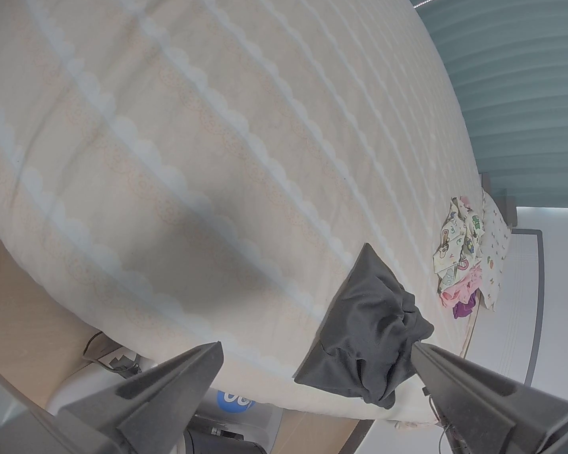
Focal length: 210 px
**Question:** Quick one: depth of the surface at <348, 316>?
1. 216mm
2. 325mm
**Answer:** 1.

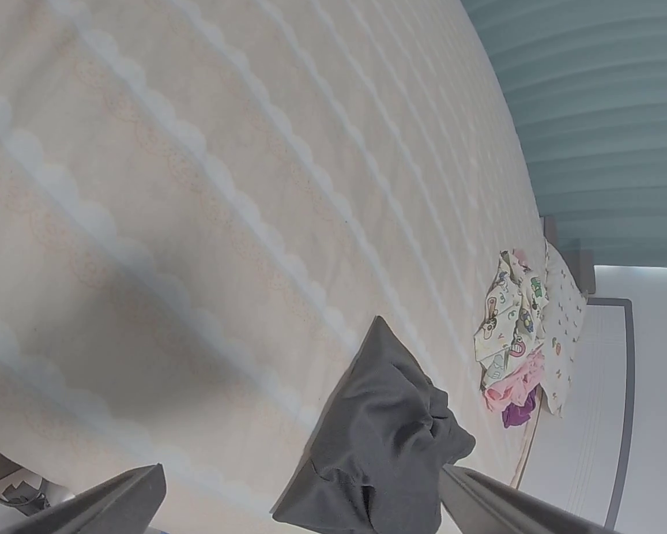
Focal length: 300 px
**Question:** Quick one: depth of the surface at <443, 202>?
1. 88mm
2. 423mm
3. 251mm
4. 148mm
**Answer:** 2.

